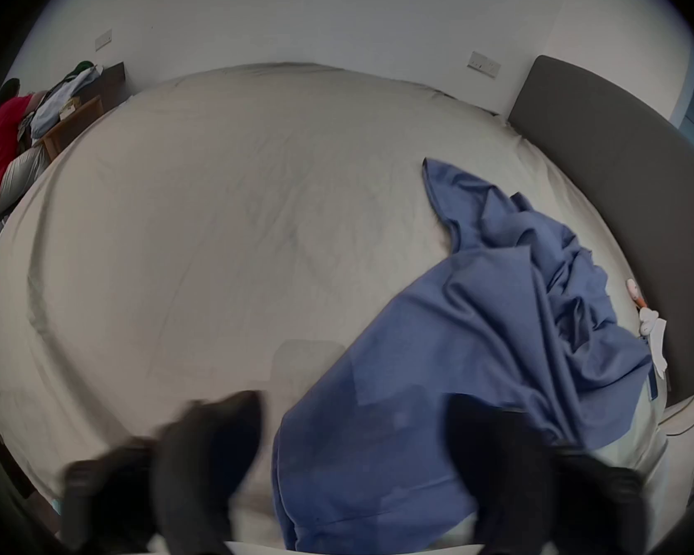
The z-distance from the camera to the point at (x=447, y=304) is 172 mm.
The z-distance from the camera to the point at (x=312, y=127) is 343 mm.
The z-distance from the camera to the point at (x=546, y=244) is 188 mm.
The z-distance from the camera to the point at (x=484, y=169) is 373 mm.
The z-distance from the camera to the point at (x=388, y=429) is 121 mm.
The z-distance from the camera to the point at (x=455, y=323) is 166 mm.
